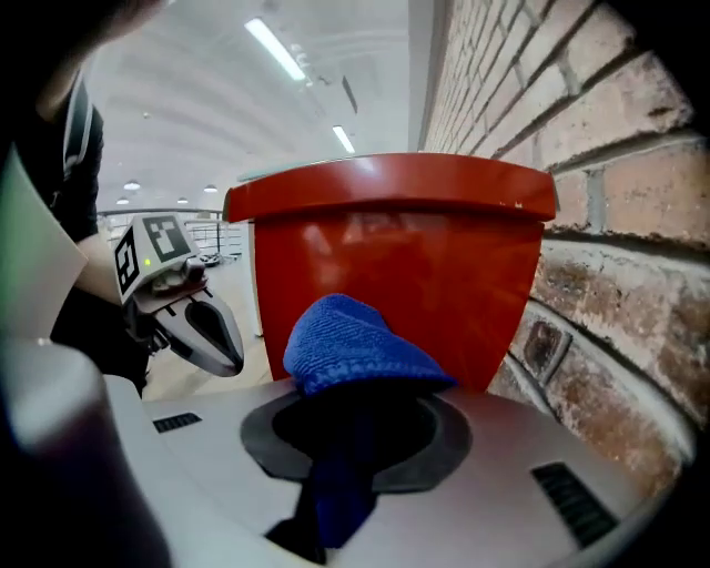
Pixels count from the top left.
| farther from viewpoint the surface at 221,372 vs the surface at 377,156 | The surface at 221,372. |
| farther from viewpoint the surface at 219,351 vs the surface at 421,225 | The surface at 219,351. |
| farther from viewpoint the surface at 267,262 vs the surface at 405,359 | The surface at 267,262. |
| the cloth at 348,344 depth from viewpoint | 6.9 cm. |
